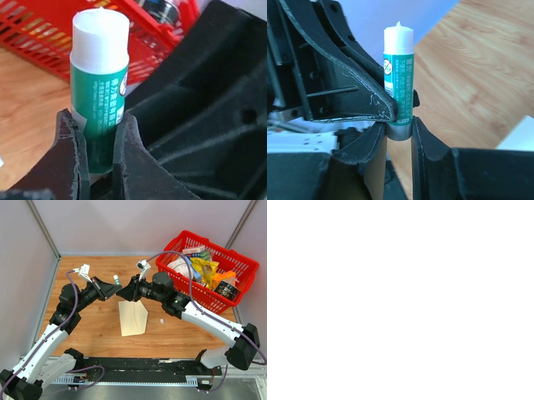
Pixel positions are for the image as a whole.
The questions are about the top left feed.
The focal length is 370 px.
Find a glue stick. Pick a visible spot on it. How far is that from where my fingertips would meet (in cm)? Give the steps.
Where the fingertips would meet: pixel (102, 119), depth ≈ 14.9 cm
Glue stick: pixel (100, 86), depth ≈ 11.9 cm
Forward = object depth - fingertip depth = 11.9 - 14.9 = -3.0 cm
Right of the fingertips ≈ 0.0 cm
Down from the fingertips ≈ -1.4 cm
Straight-line distance = √(forward² + right² + down²) = √((-3.0)² + 0.0² + (-1.4)²) = 3.3 cm
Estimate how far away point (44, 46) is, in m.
0.598
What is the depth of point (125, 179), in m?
0.083
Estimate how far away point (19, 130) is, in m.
0.561
